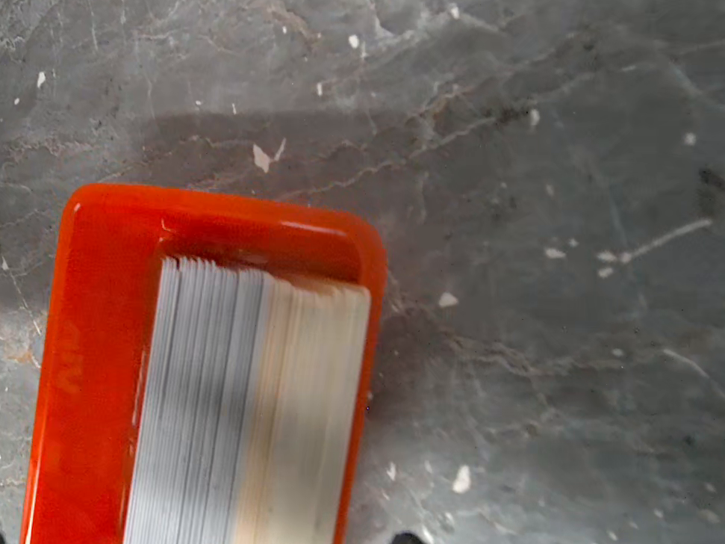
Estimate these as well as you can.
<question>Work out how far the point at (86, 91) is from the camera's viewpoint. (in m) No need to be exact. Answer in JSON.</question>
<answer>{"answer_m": 0.18}</answer>
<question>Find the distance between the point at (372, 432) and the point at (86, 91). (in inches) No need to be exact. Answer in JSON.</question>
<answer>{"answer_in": 6}</answer>
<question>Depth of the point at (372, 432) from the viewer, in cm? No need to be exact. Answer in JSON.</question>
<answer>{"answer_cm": 16}</answer>
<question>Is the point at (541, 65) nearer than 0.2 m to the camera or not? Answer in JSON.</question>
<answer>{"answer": true}</answer>
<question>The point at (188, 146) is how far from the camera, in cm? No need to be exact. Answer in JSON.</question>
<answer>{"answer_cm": 17}</answer>
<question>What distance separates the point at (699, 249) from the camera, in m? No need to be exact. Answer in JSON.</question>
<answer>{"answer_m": 0.14}</answer>
